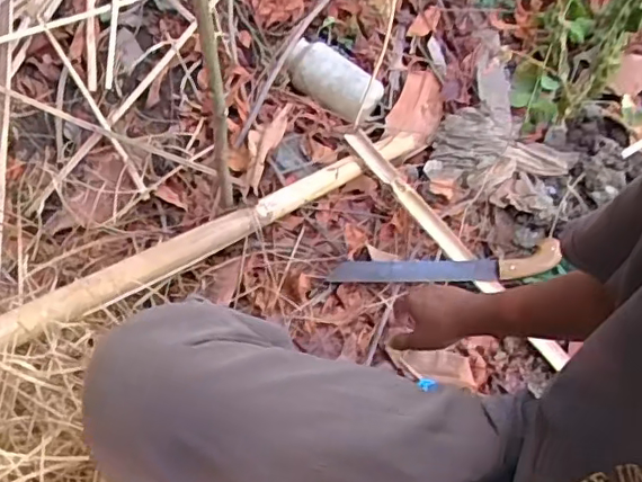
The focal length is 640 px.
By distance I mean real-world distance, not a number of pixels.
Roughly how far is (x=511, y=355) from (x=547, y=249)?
0.509ft

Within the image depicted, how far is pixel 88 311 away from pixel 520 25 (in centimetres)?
95.7

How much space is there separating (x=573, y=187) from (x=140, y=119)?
0.697 metres

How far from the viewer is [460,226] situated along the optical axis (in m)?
0.984

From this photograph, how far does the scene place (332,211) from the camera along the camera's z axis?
96.5cm

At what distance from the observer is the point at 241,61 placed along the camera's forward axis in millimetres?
1114

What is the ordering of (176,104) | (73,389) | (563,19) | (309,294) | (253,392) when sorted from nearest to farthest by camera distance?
(253,392), (73,389), (309,294), (176,104), (563,19)

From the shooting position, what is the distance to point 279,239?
927 millimetres

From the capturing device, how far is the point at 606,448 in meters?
0.390

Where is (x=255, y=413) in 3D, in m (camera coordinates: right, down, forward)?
(-0.041, 0.109, 0.403)

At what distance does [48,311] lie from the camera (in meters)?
0.727

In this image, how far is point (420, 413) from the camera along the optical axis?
475 mm

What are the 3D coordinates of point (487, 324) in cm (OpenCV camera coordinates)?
(16.8, 8.5, 64.9)

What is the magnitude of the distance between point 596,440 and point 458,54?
0.889m

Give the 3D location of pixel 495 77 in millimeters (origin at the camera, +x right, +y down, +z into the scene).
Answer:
(306, -288, 1129)

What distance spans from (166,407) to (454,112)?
84.3 centimetres

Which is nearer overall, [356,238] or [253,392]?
[253,392]

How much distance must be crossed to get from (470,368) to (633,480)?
0.494 metres

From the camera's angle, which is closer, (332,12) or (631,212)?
(631,212)

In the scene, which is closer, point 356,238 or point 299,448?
point 299,448

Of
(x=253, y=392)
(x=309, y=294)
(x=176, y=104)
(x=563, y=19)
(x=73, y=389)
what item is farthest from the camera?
(x=563, y=19)

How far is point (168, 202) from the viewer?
93.6 centimetres

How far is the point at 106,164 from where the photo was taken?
954 mm
